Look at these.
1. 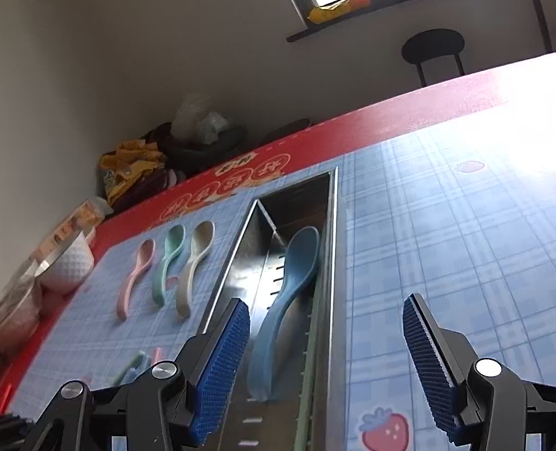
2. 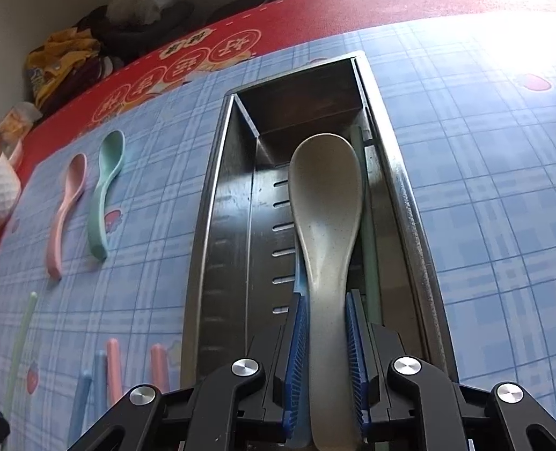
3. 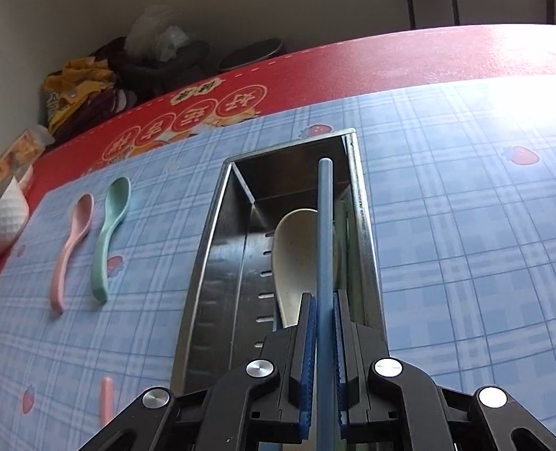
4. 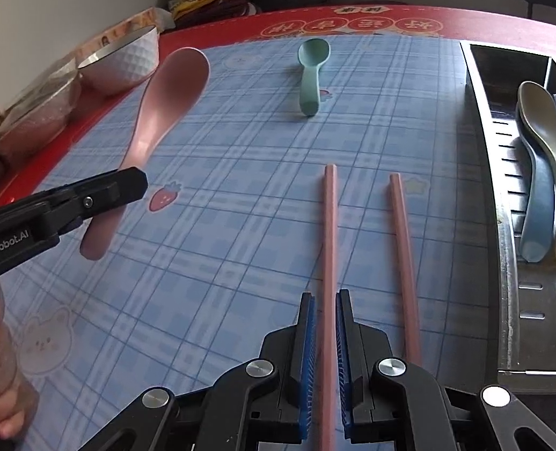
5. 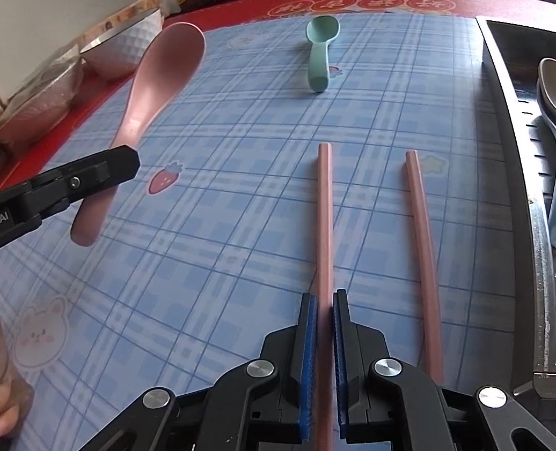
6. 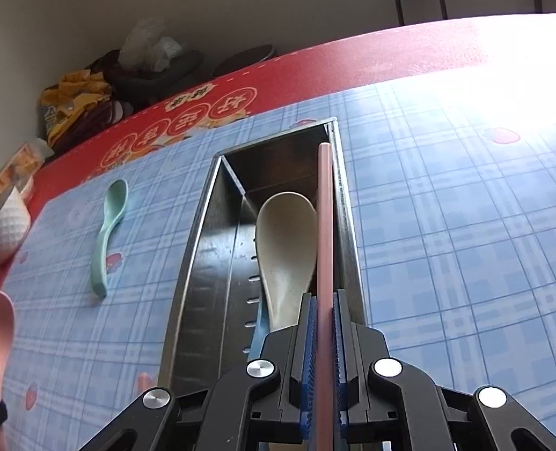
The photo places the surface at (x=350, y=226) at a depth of 15.2 centimeters.
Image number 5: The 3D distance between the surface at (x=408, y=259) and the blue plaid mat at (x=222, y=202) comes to 10.8 centimeters.
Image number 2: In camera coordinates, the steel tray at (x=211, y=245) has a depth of 14.8 centimeters.
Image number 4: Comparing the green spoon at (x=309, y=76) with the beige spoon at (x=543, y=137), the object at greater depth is the green spoon.
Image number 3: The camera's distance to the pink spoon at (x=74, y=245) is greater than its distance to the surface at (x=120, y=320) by 7.7 centimeters.
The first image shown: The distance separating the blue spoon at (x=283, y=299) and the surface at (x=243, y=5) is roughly 129.6 centimeters.
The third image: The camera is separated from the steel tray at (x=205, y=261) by 18.0 centimeters.
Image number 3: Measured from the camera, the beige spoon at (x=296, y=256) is 17.9 centimeters away.
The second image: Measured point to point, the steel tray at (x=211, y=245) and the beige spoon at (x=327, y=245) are 5.2 centimeters apart.
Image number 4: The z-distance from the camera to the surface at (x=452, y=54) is 29.8 centimeters.
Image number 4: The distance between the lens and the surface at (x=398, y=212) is 16.8 centimeters.
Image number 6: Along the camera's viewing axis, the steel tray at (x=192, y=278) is 17.6 centimeters out.
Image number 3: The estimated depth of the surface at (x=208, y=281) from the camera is 17.6 centimeters.
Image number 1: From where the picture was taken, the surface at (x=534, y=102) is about 30.9 centimeters away.
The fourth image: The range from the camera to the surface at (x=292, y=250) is 17.6 centimeters.
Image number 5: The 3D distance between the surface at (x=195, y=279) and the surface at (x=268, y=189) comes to 6.4 centimeters.
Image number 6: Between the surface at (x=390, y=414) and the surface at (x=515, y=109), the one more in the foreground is the surface at (x=390, y=414).
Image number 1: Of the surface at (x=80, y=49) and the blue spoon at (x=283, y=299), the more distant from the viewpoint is the surface at (x=80, y=49).
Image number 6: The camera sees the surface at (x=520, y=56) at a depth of 27.3 centimeters.
